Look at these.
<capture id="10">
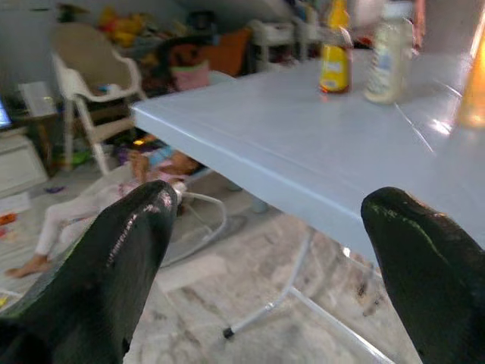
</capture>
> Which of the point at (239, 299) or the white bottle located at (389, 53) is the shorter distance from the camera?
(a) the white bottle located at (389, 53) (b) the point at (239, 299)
a
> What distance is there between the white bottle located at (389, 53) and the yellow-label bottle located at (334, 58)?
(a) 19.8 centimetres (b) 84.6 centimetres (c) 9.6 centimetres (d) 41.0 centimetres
c
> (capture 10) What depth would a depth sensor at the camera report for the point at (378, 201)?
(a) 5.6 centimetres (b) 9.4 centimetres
b
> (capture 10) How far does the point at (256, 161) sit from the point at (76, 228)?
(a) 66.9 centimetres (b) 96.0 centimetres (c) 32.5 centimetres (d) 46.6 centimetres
b
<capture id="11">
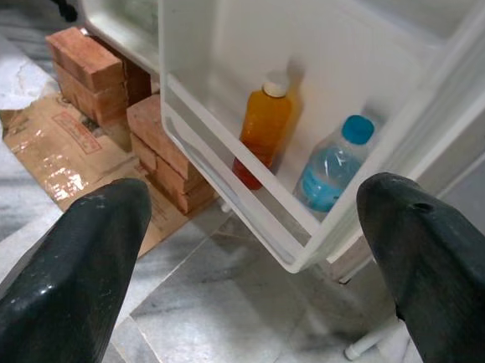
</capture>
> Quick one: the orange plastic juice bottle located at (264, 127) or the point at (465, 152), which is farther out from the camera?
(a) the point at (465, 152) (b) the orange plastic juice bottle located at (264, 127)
b
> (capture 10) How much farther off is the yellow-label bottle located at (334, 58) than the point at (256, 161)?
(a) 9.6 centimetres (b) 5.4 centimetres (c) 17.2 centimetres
c
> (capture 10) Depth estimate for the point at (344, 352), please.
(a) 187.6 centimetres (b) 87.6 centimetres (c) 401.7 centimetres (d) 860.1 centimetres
b
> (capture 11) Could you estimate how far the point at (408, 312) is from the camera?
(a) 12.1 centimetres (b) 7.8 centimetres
b
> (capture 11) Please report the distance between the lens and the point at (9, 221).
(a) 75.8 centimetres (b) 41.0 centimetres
a
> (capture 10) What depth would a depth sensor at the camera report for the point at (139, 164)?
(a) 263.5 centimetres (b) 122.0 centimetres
b
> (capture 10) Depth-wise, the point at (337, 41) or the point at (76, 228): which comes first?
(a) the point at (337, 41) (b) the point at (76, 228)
a
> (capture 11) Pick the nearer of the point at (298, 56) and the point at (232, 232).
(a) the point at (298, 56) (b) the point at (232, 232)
a
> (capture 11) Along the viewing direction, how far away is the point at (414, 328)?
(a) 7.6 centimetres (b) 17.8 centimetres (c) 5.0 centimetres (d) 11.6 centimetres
a
